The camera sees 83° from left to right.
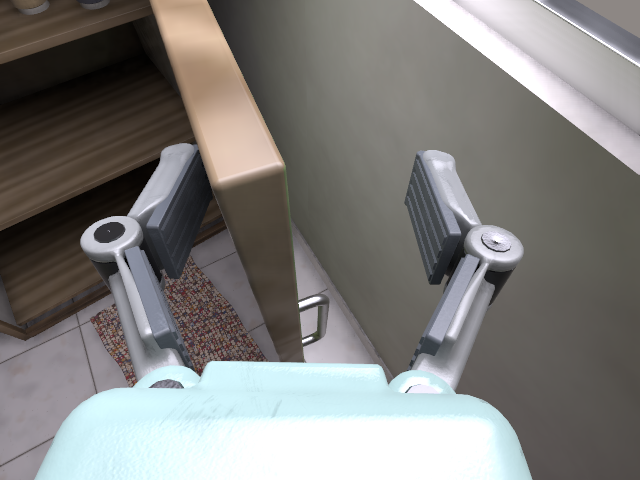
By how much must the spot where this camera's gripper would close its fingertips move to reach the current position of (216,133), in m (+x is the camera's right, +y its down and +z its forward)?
(-0.018, -0.002, -0.057)

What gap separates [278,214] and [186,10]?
0.217 ft

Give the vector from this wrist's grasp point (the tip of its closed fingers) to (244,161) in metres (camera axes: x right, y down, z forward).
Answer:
(-0.011, 0.005, -0.061)

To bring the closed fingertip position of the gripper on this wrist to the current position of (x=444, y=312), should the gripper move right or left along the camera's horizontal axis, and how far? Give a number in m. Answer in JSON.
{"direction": "right", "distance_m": 0.033}

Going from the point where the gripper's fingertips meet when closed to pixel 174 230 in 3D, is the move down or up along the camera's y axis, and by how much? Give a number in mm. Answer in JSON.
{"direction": "down", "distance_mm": 18}

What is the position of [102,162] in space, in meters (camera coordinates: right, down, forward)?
(-0.590, -0.210, 0.973)

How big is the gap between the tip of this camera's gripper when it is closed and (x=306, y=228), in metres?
1.07

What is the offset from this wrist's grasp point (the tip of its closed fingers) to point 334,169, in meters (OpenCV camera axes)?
(0.035, -0.131, 0.636)

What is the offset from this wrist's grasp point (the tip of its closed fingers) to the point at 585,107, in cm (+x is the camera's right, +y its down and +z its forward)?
(22.7, -9.1, 16.7)

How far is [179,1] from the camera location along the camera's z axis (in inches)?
4.07

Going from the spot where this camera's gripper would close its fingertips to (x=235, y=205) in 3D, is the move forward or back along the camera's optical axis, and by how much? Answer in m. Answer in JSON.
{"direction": "back", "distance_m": 0.057}

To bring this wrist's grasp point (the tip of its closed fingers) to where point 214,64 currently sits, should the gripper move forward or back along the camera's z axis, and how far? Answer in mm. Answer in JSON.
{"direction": "back", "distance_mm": 45}

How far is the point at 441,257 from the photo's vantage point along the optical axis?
108 mm

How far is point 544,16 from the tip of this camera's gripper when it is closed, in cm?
31.3

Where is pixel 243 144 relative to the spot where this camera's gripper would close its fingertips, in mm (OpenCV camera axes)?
(-12, 0, -58)

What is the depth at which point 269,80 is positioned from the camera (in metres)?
0.89

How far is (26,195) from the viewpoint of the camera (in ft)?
3.00

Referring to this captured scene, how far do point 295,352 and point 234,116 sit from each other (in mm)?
164

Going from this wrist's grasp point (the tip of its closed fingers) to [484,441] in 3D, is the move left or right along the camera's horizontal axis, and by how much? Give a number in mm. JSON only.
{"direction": "right", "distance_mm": 28}
